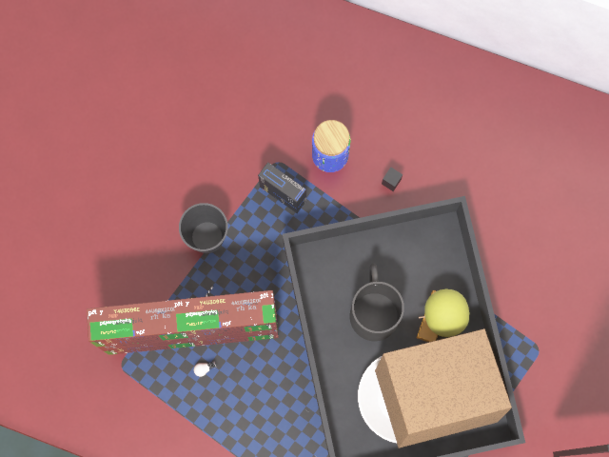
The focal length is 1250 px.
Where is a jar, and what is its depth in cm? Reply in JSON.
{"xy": [330, 146], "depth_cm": 197.9}
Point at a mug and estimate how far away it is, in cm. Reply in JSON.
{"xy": [376, 308], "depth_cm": 203.5}
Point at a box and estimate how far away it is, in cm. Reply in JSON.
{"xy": [282, 188], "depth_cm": 199.6}
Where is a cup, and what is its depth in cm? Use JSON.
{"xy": [203, 228], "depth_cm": 206.5}
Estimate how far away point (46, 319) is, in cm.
203.9
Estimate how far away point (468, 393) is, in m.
1.89
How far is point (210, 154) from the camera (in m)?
2.10
